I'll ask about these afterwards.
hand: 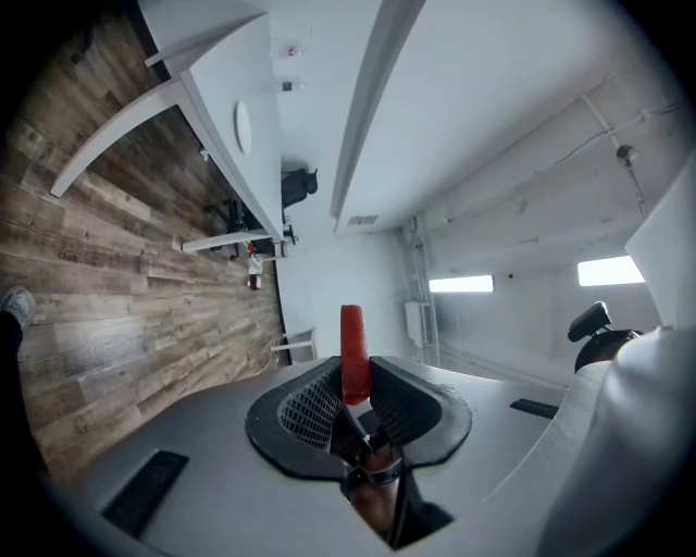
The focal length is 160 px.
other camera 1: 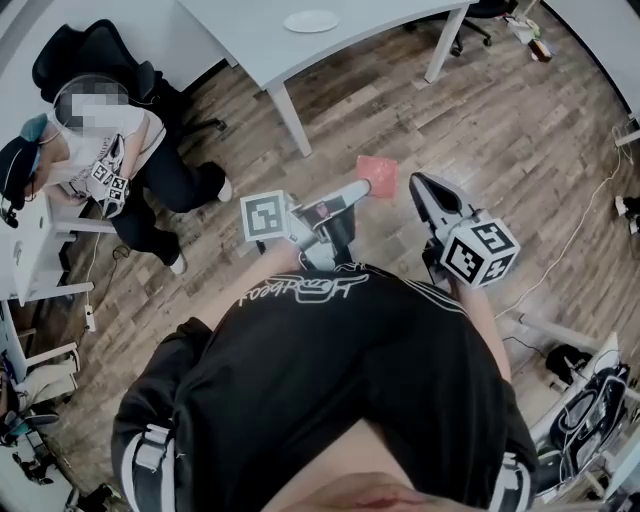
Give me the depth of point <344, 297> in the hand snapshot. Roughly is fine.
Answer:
about 3.5 metres
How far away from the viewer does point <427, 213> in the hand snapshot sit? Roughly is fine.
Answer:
about 2.8 metres
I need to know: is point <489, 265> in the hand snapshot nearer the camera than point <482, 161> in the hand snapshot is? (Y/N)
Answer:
N
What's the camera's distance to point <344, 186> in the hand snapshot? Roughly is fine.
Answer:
about 2.1 metres
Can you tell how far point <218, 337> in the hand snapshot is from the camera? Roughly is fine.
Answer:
about 1.1 metres
